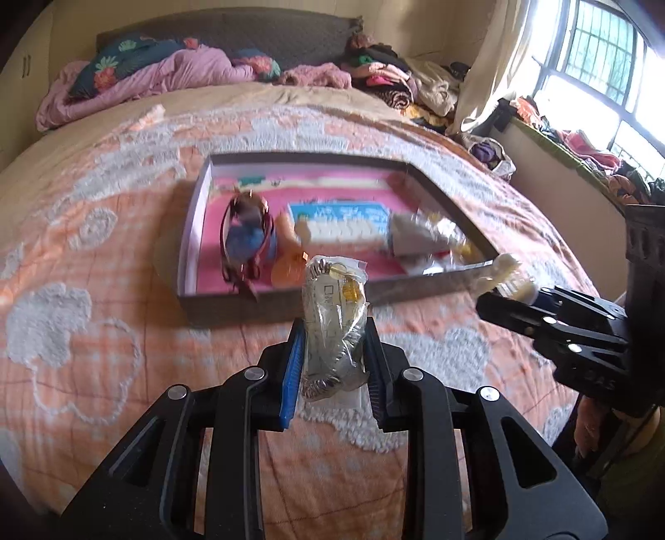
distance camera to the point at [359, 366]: 10.0 centimeters
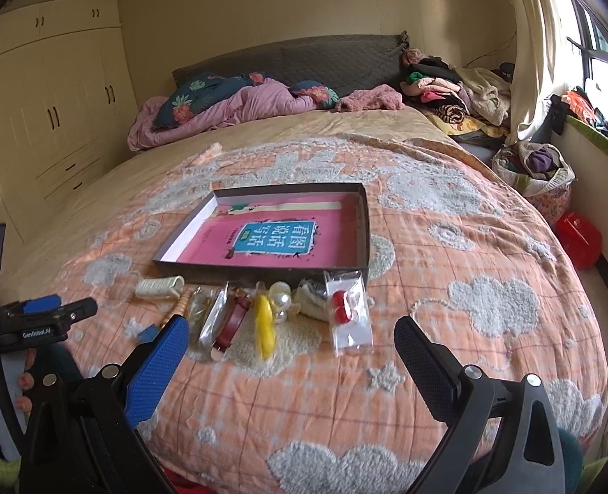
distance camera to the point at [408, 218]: 39.6 centimeters
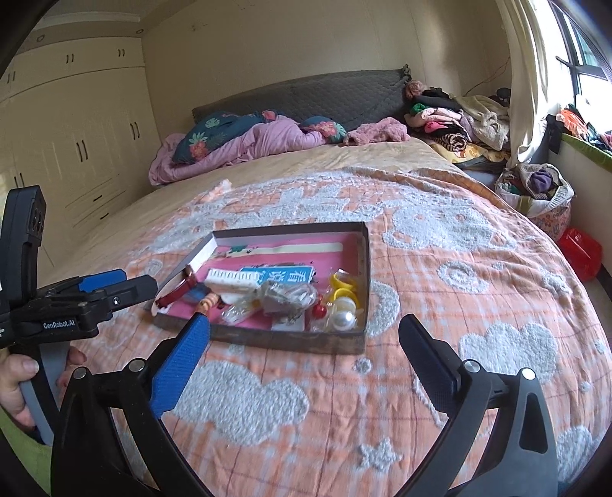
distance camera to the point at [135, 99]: 180.9 centimeters
